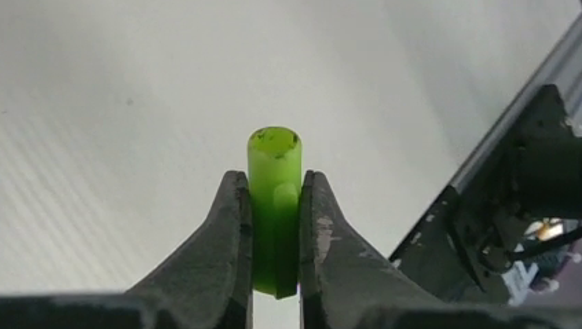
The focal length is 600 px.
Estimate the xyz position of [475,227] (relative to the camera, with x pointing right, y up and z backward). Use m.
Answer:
(0.130, -0.044, -0.427)

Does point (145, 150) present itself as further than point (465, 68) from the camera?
No

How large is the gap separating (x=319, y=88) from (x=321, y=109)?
1.2cm

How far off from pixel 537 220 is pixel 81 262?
0.357m

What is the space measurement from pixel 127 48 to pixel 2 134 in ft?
0.214

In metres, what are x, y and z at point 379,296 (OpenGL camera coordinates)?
(0.011, -0.017, -0.078)

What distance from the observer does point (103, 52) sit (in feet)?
0.839

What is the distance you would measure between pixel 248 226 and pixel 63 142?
161 millimetres

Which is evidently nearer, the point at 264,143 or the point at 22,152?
the point at 264,143

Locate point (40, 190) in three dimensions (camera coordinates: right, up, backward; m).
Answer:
(-0.100, -0.010, -0.239)

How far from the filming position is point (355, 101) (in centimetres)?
36.1

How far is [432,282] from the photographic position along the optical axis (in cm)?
40.5

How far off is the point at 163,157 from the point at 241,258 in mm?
188

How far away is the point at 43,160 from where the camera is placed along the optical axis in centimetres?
23.9

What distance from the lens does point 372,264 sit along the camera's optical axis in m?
0.090

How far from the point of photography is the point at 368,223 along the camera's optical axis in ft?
1.202

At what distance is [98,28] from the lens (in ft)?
0.833

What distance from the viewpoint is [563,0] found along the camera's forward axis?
0.551 meters

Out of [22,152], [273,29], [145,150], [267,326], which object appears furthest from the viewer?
[273,29]

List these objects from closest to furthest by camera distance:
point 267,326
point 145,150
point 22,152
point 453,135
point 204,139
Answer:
point 267,326 < point 22,152 < point 145,150 < point 204,139 < point 453,135

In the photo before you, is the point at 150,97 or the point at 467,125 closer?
the point at 150,97

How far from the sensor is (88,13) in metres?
0.251
